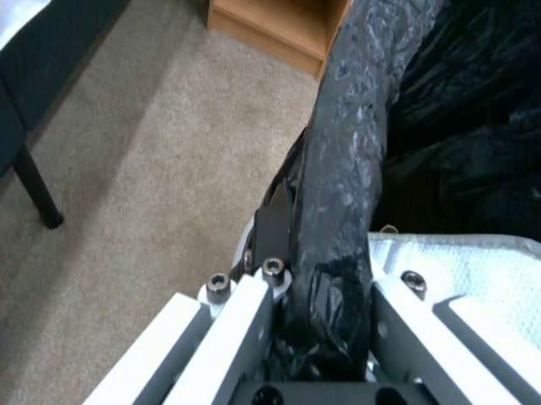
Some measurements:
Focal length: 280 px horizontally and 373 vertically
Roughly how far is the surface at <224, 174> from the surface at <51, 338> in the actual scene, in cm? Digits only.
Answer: 39.0
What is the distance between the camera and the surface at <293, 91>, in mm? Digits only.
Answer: 869
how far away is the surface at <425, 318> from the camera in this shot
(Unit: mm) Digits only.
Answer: 72
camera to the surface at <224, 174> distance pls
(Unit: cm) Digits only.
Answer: 65.9
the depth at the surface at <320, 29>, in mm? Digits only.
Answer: 938
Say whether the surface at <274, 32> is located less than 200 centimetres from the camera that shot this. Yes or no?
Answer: Yes.
